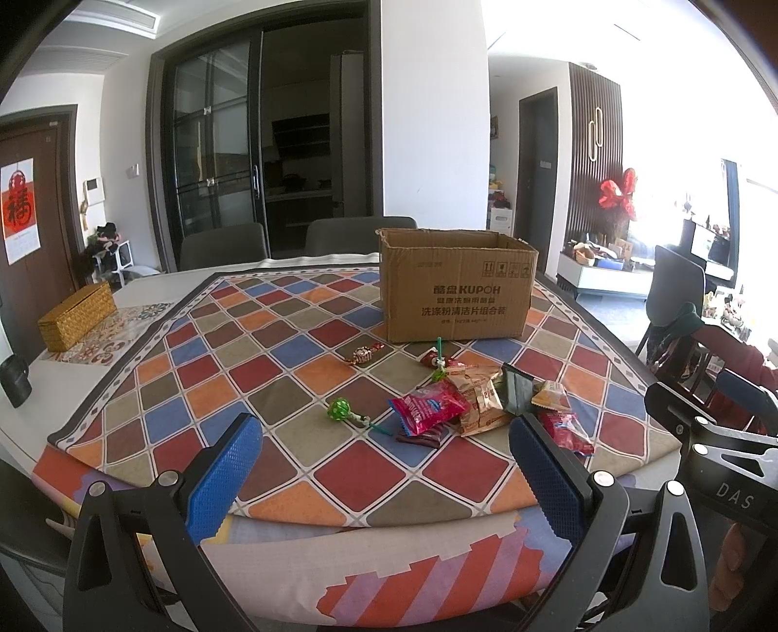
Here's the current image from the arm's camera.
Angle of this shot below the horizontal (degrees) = 27
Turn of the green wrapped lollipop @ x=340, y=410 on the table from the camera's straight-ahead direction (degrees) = 80
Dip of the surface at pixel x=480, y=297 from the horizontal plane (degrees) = 89
